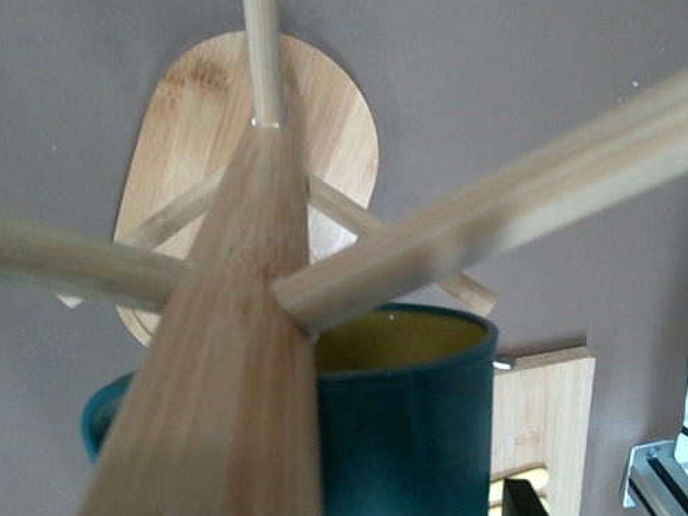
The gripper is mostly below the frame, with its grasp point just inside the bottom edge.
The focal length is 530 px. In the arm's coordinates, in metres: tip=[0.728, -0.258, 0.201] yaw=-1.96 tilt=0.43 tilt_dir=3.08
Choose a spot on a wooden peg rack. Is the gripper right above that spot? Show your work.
Wooden peg rack: pixel (232, 386)
Where the gripper would land: (317, 262)
Offset right in the picture ≈ -0.015 m
Offset up in the picture ≈ 0.098 m (measured parallel to the ground, though from here the point appears below the landing spot)
Picture right, in the arm's axes = (cos(yaw), sin(yaw)) = (cos(-1.96), sin(-1.96)) = (-0.379, -0.925)
Picture up, in the arm's axes = (-sin(yaw), cos(yaw)) = (0.925, -0.379)
Move = offset right × picture right + offset up × picture up = -0.015 × (-0.379, -0.925) + 0.098 × (0.925, -0.379) = (0.096, -0.023) m
Target = tip + move = (0.728, -0.258) + (0.096, -0.023) = (0.824, -0.281) m
Length of the move = √(0.096² + (-0.023)²) = 0.099 m
Lined up (within 0.02 m)? 0.099 ≥ 0.02, so no
